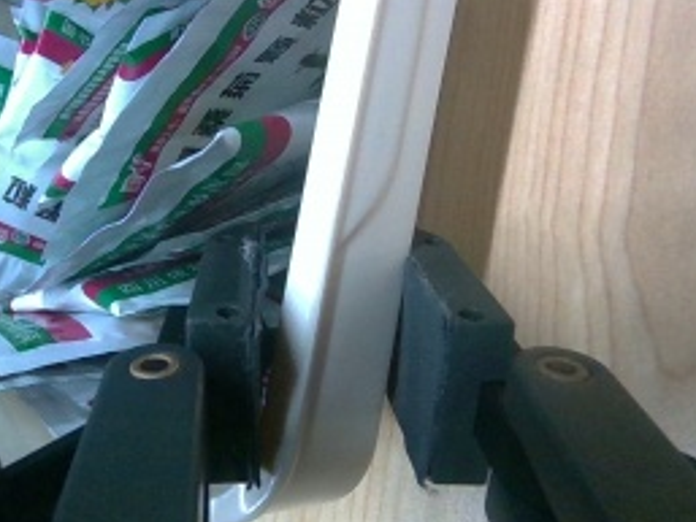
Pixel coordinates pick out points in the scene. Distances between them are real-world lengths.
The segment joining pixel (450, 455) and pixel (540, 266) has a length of 50 millimeters.
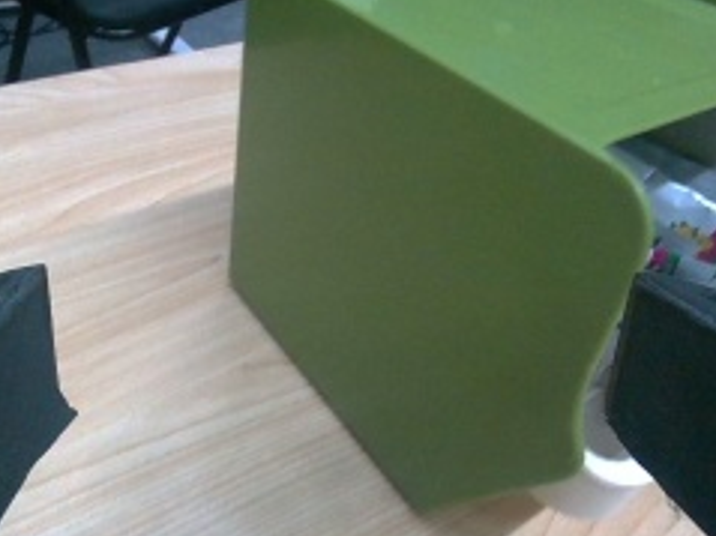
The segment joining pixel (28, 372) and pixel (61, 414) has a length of 13 millimeters.
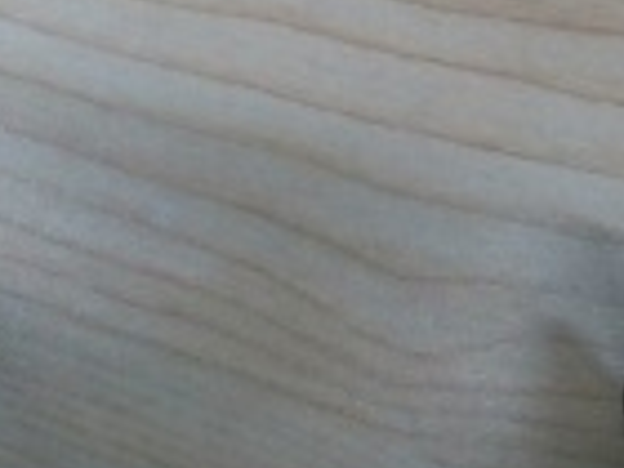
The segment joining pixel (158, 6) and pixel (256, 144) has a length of 24 millimeters.
